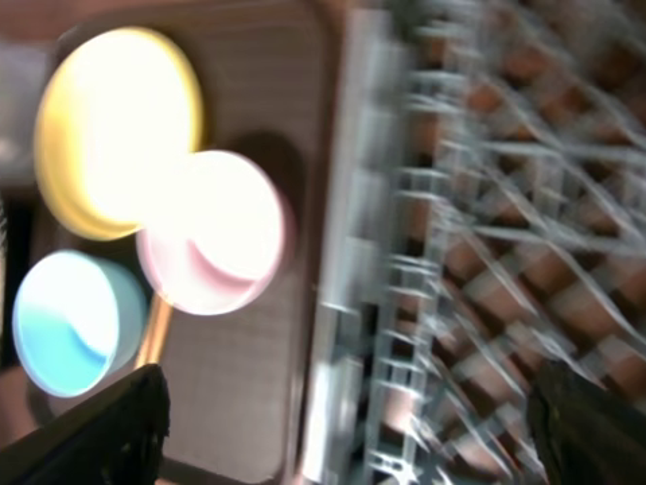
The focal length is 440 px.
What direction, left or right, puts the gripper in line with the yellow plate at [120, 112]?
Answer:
left
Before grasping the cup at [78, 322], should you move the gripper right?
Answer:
no
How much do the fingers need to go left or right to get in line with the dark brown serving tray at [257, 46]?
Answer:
left: 72 mm
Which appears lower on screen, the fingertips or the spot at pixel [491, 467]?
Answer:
the spot at pixel [491, 467]
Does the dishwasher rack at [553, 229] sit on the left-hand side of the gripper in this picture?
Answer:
no
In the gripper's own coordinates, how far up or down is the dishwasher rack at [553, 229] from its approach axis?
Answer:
down: 36 mm
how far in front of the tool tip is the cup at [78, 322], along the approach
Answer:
275 mm
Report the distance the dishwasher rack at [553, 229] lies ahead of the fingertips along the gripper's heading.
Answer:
180 mm
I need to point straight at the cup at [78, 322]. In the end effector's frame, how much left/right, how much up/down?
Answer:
left: 257 mm / down: 176 mm
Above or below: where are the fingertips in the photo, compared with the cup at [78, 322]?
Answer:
below
